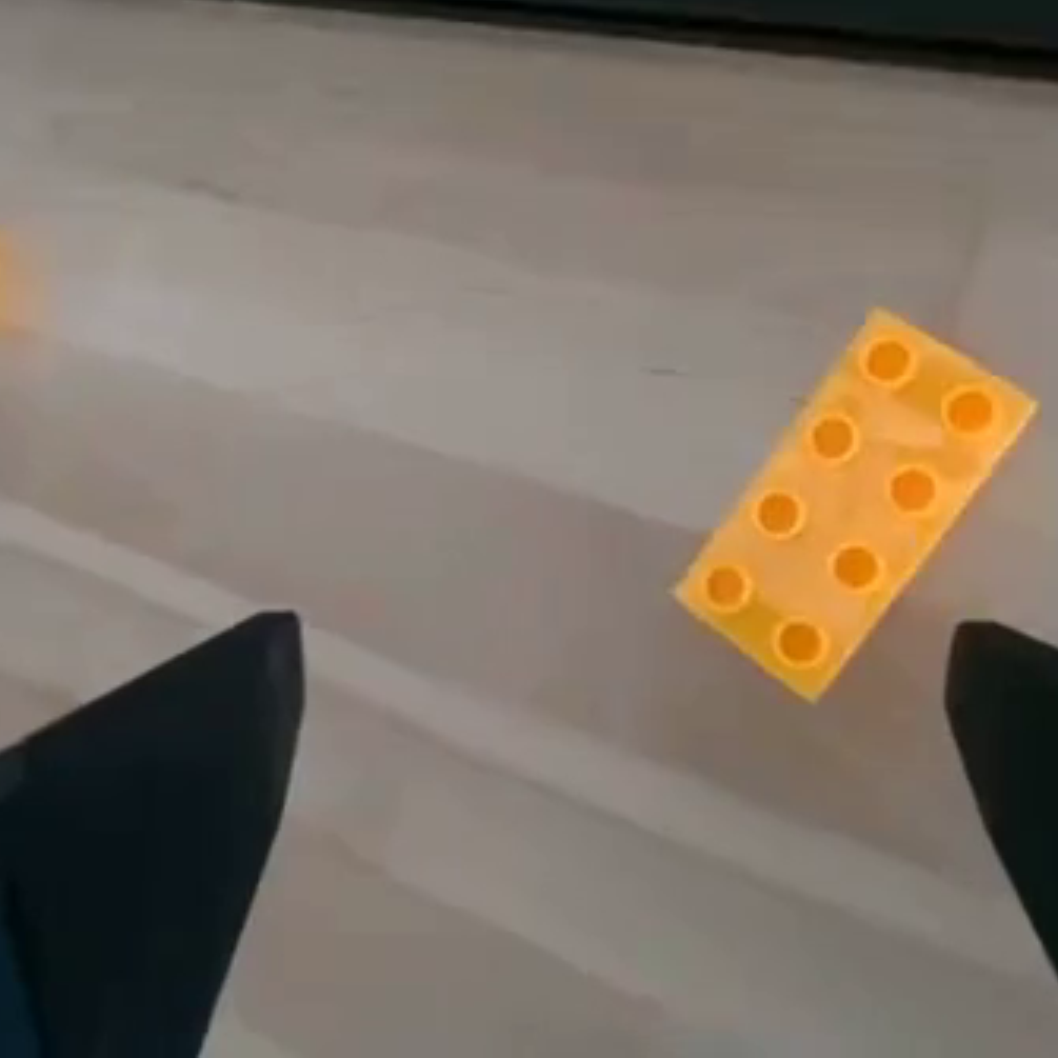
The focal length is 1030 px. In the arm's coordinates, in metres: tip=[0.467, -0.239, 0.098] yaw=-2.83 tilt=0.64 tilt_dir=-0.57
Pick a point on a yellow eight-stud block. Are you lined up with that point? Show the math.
Yellow eight-stud block: pixel (860, 503)
Where the gripper would land, going straight down: (779, 642)
Error right in the picture: about 0.014 m
Error up in the picture: about 0.024 m
Picture right, in the arm's axes = (cos(yaw), sin(yaw)) = (cos(-2.83), sin(-2.83)) = (-0.952, -0.307)
Picture up, in the arm's axes = (-sin(yaw), cos(yaw)) = (0.307, -0.952)
Move = error right * picture right + error up * picture up = 0.014 * (-0.952, -0.307) + 0.024 * (0.307, -0.952) = (-0.006, -0.027) m
Goal = tip + move = (0.467, -0.239) + (-0.006, -0.027) = (0.461, -0.266) m
Length of the move = sqrt((-0.006)^2 + (-0.027)^2) = 0.028 m
Lined up (within 0.02 m)? 0.028 >= 0.02, so no
